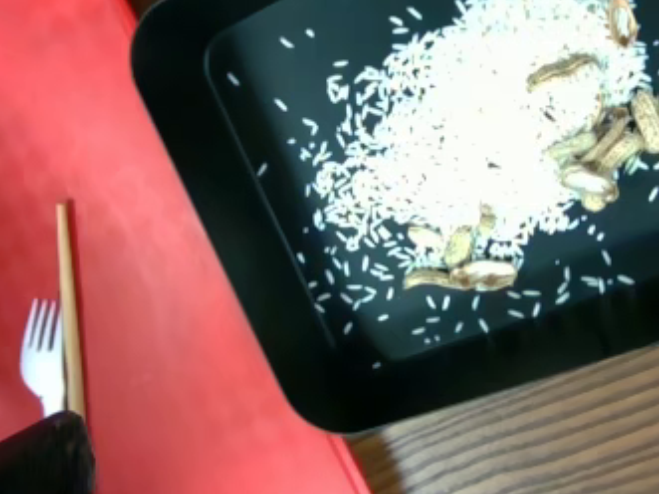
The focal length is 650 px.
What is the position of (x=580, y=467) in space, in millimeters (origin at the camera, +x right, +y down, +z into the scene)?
(113, 99, 284)

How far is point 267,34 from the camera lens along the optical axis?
0.899ft

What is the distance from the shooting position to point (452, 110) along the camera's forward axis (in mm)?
255

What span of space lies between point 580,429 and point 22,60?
30.8 cm

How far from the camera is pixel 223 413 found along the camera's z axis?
13.12 inches

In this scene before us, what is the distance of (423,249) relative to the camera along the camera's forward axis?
0.908 ft

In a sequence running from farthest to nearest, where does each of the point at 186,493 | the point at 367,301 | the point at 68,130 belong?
1. the point at 186,493
2. the point at 68,130
3. the point at 367,301

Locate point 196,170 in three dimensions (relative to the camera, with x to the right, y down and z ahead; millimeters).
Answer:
(-53, -31, 267)

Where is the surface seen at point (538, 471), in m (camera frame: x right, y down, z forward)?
(0.096, 0.102, 0.291)

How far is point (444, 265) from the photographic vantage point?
0.275 meters

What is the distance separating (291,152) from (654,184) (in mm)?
151

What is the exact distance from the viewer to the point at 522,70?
0.241m

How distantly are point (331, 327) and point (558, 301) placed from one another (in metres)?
0.103

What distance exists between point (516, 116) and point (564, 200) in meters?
0.039

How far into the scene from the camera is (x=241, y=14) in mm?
271

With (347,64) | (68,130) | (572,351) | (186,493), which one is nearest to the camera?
(572,351)

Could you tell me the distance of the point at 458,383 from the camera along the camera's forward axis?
265 mm

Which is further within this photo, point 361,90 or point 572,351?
point 361,90

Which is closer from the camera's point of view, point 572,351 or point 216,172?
point 572,351

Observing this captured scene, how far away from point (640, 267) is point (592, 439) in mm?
82

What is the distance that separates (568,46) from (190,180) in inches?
6.16

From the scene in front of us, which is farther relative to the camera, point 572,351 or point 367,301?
point 367,301

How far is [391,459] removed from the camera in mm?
314
